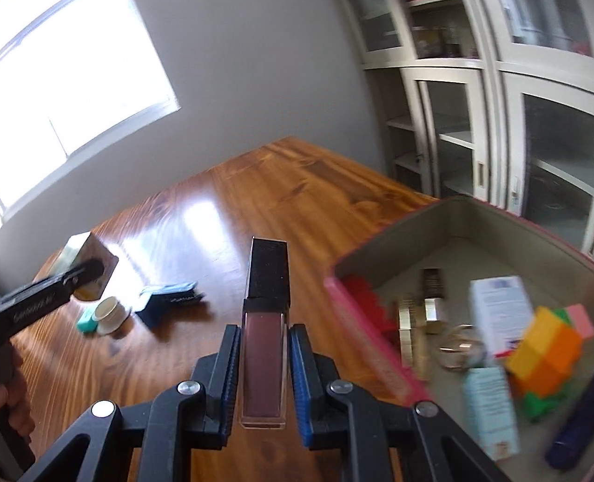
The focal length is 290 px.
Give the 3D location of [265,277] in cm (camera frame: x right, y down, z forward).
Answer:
(-1.4, 1.6, 12.7)

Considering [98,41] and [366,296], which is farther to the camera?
[98,41]

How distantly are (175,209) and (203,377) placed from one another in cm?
63.0

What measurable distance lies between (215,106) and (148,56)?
0.464 meters

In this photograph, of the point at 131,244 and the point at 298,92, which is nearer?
the point at 131,244

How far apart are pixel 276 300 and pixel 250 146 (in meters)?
1.376

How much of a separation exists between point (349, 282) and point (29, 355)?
557mm

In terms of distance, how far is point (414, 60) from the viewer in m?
0.950

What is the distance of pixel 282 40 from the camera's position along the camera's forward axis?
1.174 meters

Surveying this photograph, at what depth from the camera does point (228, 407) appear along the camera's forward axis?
0.229ft

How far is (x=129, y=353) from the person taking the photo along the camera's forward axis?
0.913 feet

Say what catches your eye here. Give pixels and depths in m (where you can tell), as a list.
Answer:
- pink storage box (366, 342)
- lip gloss tube (263, 342): 0.104 m
- carton (82, 249): 0.204 m

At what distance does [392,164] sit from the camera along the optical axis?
1.642 meters

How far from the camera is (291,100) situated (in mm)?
1332

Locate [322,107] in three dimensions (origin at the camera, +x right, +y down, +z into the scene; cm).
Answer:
(14.8, -70.1, 139.5)

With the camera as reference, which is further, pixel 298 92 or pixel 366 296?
pixel 298 92

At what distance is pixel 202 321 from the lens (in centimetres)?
29.7

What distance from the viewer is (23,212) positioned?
3.526 ft
